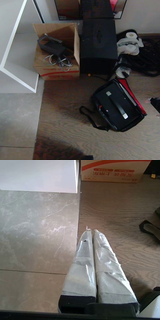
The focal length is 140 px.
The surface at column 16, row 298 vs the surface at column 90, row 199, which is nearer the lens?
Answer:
Pretty sure it's the surface at column 16, row 298.
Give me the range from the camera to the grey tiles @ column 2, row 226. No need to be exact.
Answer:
Roughly 0.72 metres.
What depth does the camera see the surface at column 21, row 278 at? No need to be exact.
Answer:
Close to 0.66 metres.
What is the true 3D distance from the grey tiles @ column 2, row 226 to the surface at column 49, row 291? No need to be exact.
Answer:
About 0.40 metres apart.
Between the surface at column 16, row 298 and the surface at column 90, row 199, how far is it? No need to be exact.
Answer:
I'd say 0.60 metres.
